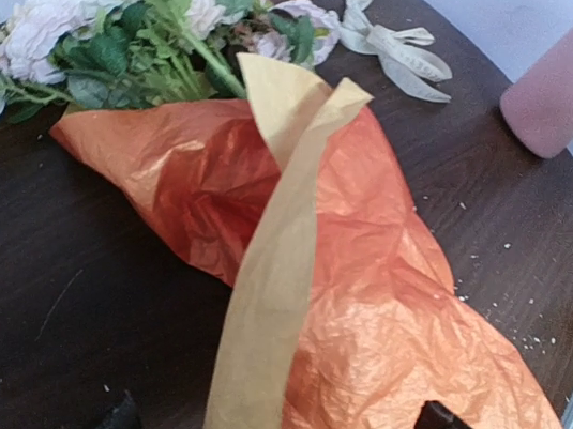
Determine whether the point at column 34, row 186 or the point at column 548, row 109 is closer to the camera. Reply in plain English. I'd say the point at column 34, row 186.
What's the distance to the point at column 252, row 199 from the camera position? Roughly is fine. Reply in plain English. Somewhere near 218 millimeters.
Camera-to-point at column 169, row 119 range? Roughly is fine. Reply in plain English. Estimated at 205 millimeters.
depth of the point at column 232, row 194
Roughly is fine. Reply in plain English. Close to 214 millimeters.
how far the point at column 548, row 109 from the point at column 34, row 186
Roughly is fine. Reply in plain English. Around 572 millimeters, point to point.
depth of the point at column 485, row 52
Roughly is fine. Reply in plain English. That's 621 millimeters.
Please report the distance between the lens and the point at column 121, row 348. Roughly is fine. Reply in plain English. Roughly 191 millimeters from the viewpoint.
